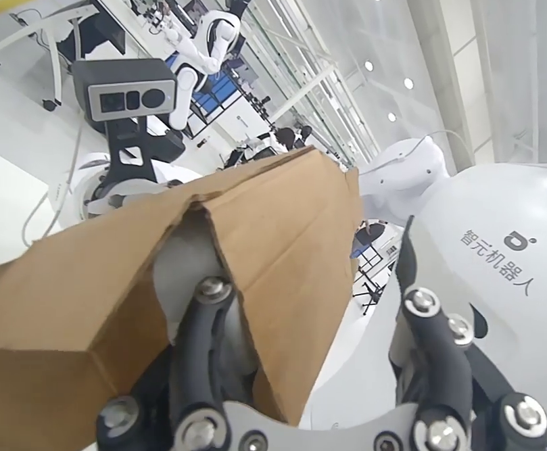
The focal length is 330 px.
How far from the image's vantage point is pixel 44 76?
2.355m

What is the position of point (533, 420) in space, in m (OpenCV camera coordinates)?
(0.055, 0.042, 0.060)

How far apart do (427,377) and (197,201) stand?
7.8cm

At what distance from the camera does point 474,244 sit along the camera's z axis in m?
0.277

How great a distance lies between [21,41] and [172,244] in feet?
10.399

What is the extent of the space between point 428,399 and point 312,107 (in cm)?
643.4

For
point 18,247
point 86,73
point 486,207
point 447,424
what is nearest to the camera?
point 447,424

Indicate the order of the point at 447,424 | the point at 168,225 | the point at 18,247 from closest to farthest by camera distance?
1. the point at 447,424
2. the point at 168,225
3. the point at 18,247

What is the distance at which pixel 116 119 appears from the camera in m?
0.258

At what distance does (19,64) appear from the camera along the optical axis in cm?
218.0

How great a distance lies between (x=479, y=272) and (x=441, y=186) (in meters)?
0.148

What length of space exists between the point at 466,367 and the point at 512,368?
0.772 feet

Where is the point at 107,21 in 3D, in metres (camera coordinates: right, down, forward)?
(-0.991, -1.210, 1.987)

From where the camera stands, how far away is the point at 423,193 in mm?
440

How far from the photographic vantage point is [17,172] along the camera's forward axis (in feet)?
1.869

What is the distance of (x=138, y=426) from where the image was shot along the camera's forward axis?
70mm

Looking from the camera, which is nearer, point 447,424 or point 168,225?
point 447,424

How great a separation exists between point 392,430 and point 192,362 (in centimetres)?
4.4

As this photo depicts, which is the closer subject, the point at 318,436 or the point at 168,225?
the point at 318,436

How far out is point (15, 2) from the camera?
2735 millimetres

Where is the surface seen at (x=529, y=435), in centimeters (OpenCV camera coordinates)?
(5.2, 4.4, 5.8)

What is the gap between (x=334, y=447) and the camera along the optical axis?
2.25 inches
